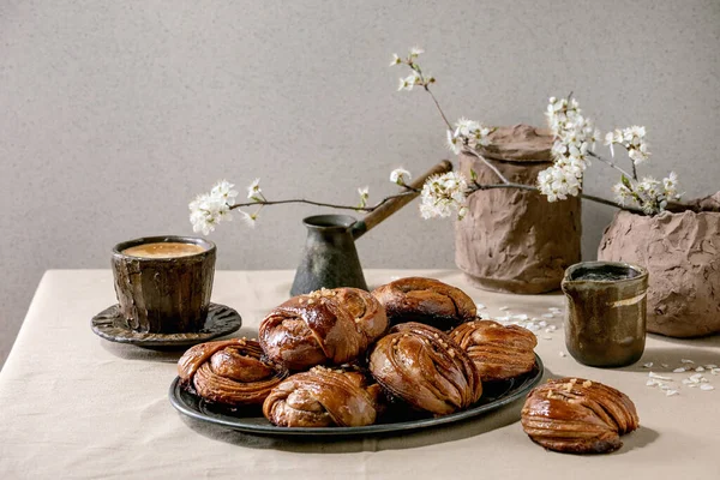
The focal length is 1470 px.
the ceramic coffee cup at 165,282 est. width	0.09 m
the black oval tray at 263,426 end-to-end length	0.28 m
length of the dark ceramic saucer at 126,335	0.14 m
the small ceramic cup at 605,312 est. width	0.07 m
